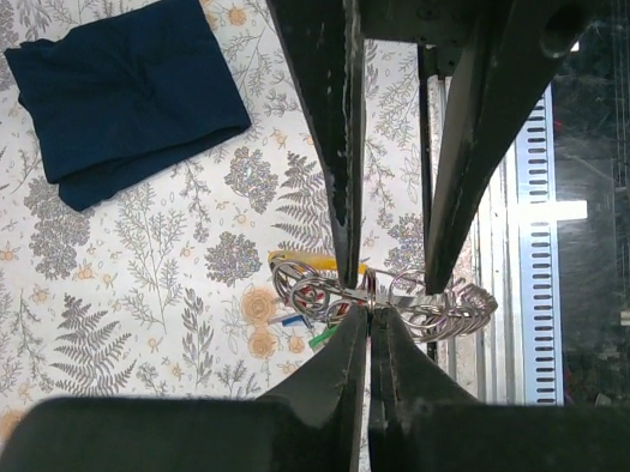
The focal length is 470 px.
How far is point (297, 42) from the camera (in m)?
0.092
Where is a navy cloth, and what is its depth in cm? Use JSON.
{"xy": [133, 94], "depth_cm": 48.9}
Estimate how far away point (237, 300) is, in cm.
50.8
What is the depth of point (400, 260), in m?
0.498
